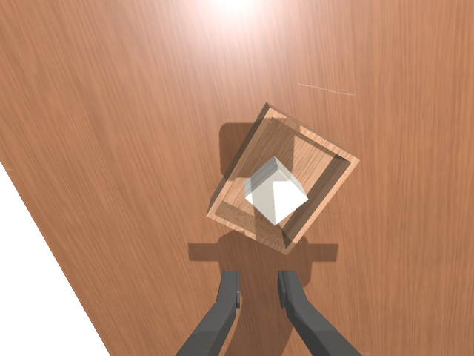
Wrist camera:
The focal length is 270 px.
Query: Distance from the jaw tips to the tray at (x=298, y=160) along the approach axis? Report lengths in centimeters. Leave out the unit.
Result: 10.2
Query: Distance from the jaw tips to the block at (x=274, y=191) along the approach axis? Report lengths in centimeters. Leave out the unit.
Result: 7.0
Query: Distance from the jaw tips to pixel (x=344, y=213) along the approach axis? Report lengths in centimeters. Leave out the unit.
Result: 10.5
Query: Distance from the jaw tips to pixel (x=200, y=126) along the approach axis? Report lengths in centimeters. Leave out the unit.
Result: 10.6
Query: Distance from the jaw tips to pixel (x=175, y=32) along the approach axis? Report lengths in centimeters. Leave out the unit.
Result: 10.5
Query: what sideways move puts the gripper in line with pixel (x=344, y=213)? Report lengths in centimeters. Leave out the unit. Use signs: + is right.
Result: 8.3
